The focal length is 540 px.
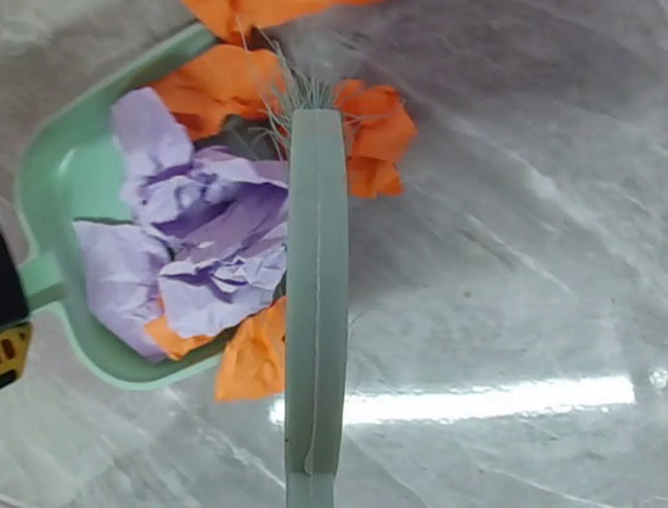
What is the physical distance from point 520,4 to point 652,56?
0.059 m

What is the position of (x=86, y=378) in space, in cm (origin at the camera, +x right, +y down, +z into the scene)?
(-15.4, 7.7, 30.1)

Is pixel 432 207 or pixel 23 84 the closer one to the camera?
pixel 432 207

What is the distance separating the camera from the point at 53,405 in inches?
12.56

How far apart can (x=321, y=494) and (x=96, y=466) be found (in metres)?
0.310

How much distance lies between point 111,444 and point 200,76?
0.233 metres

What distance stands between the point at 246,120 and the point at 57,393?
0.744 ft

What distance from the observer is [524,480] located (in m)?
0.226

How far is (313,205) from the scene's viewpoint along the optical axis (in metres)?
0.081

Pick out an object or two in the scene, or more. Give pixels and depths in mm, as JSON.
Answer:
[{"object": "dustpan", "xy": [57, 182], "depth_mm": 255}]

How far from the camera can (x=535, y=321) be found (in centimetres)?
21.2

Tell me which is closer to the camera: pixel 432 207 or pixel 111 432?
pixel 432 207

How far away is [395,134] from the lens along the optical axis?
8.13 inches

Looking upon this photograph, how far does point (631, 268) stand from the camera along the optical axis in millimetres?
195

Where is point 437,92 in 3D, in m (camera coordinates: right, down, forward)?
(0.042, -0.065, 0.208)

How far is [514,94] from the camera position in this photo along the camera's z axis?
19.8cm

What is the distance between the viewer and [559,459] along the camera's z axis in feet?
0.717
